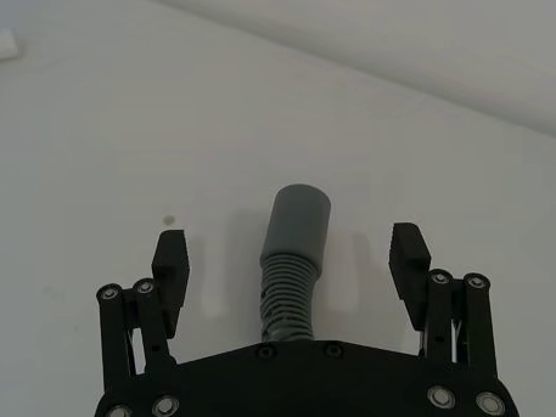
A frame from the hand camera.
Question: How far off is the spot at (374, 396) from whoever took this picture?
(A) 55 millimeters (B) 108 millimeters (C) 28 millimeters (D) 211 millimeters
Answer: (B) 108 millimeters

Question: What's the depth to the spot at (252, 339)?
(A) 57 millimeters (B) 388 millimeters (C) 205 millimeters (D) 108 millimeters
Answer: (C) 205 millimeters

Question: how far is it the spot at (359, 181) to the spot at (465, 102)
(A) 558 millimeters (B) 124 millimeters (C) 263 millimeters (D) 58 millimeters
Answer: (B) 124 millimeters

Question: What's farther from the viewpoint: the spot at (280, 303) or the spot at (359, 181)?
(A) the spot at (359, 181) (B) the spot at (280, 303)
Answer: (A) the spot at (359, 181)

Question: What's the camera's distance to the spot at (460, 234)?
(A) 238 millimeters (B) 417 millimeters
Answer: (A) 238 millimeters

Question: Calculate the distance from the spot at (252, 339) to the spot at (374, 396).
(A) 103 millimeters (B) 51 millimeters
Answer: (A) 103 millimeters

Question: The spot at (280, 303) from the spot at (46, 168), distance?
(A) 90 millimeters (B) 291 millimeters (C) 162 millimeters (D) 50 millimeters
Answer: (C) 162 millimeters

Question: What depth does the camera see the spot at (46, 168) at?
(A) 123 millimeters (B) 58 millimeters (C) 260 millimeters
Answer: (C) 260 millimeters

